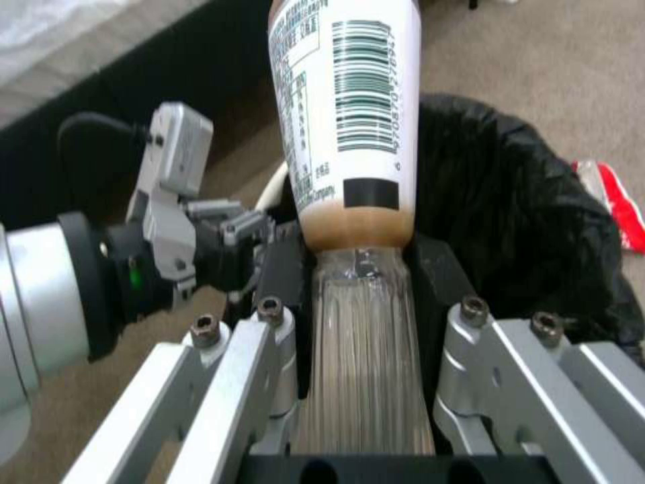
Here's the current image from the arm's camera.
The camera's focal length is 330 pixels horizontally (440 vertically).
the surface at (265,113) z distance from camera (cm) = 91.6
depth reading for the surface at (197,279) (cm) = 23.4
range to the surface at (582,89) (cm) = 74.1
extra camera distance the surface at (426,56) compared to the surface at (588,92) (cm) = 19.3
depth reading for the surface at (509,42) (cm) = 87.2
